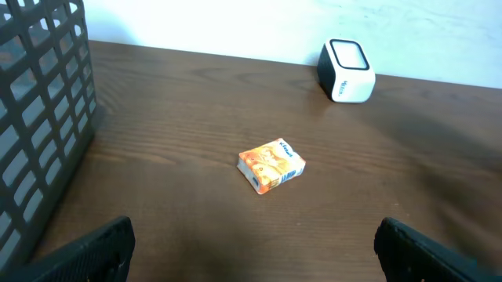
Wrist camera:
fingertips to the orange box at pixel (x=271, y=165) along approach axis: 7.8 inches.
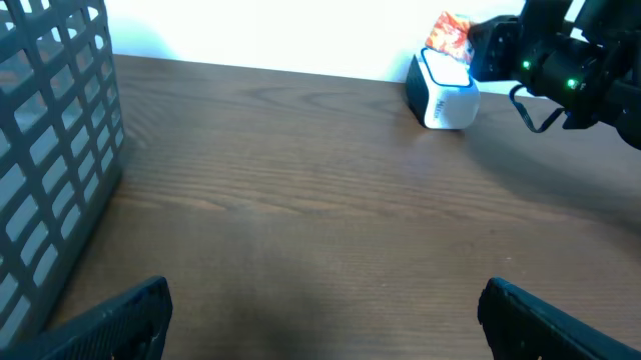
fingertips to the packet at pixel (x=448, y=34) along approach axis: 15.9 inches.
